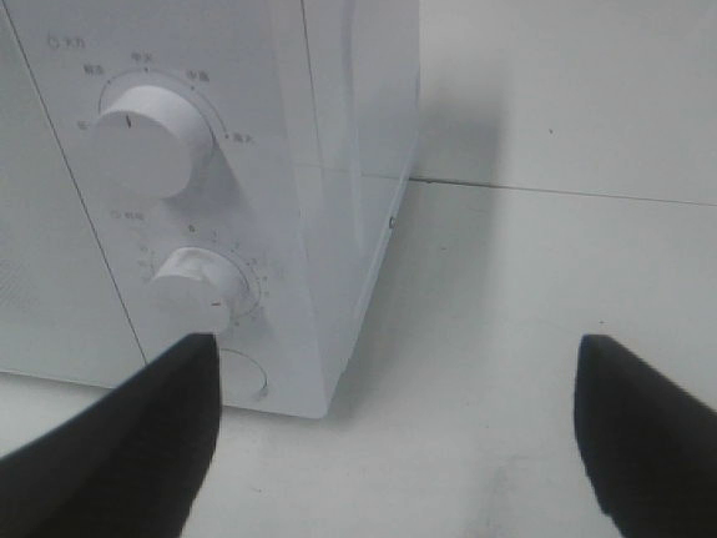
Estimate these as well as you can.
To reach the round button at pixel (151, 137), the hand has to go left.
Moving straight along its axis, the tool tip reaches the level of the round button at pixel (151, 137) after 10.9 cm.
